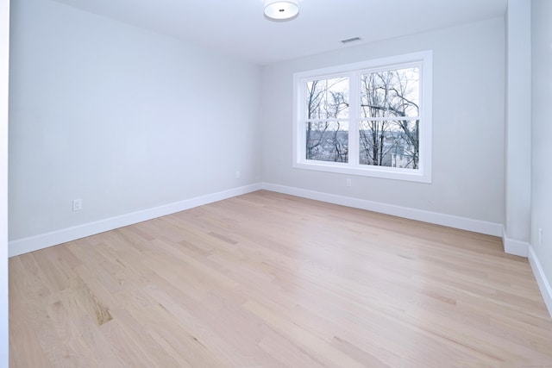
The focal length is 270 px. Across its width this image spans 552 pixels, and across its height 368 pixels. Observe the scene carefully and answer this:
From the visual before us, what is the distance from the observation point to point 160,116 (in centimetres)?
375

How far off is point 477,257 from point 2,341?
129 inches

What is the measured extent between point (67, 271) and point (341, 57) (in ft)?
14.1

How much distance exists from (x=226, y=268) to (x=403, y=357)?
146 cm

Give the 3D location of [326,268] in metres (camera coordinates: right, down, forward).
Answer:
(0.44, 0.74, 2.39)

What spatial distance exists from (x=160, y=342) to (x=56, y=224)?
2.20 m

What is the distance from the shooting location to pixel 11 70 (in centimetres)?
250

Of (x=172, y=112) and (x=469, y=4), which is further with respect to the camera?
(x=172, y=112)

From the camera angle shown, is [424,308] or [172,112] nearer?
[424,308]

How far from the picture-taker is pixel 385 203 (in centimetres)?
401

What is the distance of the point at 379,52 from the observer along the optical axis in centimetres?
384

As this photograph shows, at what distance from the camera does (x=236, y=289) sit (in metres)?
2.07

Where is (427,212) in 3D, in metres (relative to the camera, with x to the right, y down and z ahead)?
(2.01, 0.38, 3.64)

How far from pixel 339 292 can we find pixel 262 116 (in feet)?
13.3

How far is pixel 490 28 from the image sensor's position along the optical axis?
3.05 meters

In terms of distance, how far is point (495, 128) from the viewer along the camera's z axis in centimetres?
310

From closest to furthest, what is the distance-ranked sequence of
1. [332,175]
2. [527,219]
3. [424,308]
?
[424,308] < [527,219] < [332,175]

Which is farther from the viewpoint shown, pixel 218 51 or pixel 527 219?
pixel 218 51

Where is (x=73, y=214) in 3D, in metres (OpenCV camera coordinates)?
(-2.22, 0.33, 3.01)

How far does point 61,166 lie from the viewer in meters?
2.88

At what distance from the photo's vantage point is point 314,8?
284 centimetres

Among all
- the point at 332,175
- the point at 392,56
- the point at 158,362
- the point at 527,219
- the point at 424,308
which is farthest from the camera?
the point at 332,175

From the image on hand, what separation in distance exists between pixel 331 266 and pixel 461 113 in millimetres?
2506
